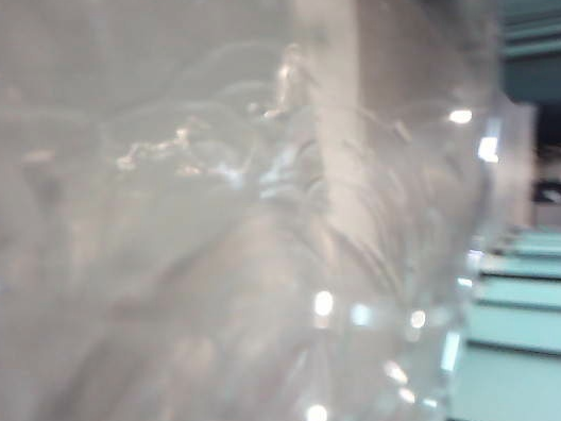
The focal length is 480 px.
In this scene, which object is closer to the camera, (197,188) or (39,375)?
(39,375)

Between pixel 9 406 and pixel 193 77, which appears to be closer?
pixel 9 406

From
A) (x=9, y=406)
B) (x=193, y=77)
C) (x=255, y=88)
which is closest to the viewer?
(x=9, y=406)

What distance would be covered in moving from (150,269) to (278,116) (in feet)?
0.389

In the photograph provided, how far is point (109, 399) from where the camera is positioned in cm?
16.5

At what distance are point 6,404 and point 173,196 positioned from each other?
90mm

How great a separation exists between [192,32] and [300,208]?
4.36 inches

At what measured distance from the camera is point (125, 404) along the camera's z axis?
0.560ft

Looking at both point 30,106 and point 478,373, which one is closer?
point 30,106

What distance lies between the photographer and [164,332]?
7.34 inches

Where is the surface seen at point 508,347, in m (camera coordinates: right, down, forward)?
(1.313, 0.787, 2.731)

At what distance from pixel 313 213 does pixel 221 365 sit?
0.108m

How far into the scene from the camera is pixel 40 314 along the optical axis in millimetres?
148

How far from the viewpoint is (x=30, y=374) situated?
145 mm

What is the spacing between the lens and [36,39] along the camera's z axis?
0.146 meters

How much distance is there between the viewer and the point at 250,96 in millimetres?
239

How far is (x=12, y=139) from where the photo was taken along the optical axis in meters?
0.140

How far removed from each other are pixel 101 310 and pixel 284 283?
111mm

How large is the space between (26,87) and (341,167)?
211 millimetres

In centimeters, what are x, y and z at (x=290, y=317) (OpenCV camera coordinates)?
(0.5, 5.8, 25.9)

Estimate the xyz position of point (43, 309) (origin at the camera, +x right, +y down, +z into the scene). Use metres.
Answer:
(-0.071, 0.030, 0.148)

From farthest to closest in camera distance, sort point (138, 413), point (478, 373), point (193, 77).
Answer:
point (478, 373) > point (193, 77) > point (138, 413)

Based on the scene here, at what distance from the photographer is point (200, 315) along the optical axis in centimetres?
20.4
